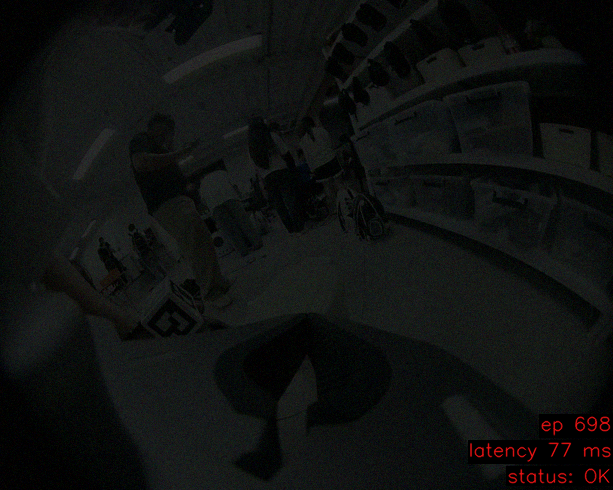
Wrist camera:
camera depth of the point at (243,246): 187cm
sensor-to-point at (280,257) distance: 150cm
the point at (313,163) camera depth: 188cm
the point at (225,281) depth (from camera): 127cm
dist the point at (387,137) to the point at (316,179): 133cm
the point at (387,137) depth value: 81cm
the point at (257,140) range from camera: 134cm
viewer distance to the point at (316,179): 204cm
